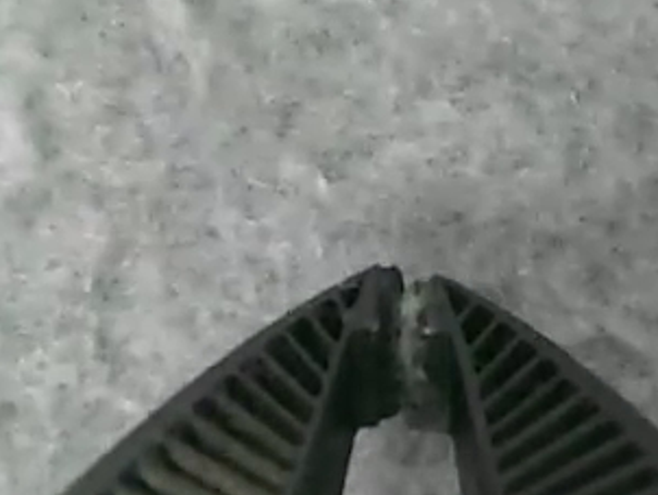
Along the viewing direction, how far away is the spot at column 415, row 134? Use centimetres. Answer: 14.3
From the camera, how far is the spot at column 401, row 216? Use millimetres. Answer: 143
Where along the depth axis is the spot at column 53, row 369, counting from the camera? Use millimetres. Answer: 149
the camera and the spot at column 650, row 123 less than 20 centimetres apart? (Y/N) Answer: Y.
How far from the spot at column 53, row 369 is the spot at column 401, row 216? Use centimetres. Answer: 5.3
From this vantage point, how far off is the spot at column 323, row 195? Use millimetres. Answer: 145
